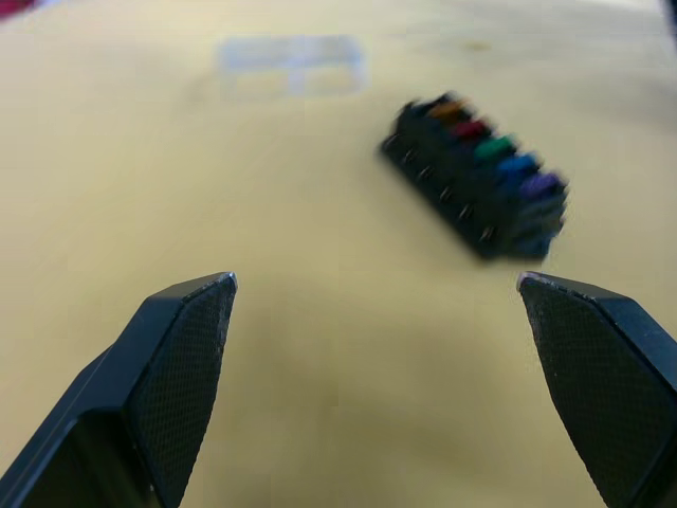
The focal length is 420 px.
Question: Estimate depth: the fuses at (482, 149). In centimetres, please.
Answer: approximately 19.0 centimetres

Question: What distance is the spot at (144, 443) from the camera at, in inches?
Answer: approximately 2.3 inches

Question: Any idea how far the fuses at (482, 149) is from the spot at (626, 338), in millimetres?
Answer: approximately 139 millimetres

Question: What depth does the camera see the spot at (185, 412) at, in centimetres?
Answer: approximately 7.1 centimetres

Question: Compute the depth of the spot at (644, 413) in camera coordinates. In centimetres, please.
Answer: approximately 6.1 centimetres

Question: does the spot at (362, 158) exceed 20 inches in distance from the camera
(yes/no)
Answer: no

